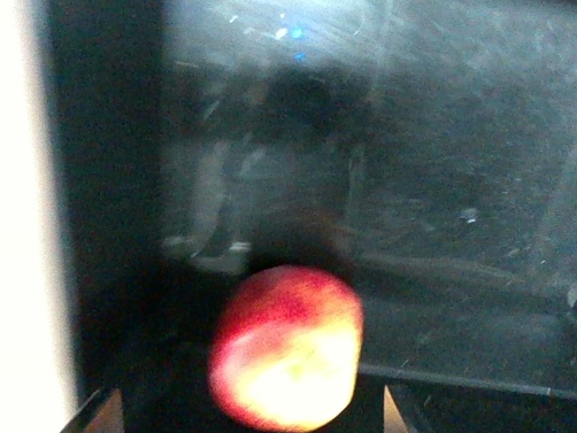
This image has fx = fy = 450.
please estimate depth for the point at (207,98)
8.0 inches
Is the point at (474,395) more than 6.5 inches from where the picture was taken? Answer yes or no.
yes
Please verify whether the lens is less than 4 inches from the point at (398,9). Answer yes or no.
no
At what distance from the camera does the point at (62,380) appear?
6.1 inches
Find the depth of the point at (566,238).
9.0 inches
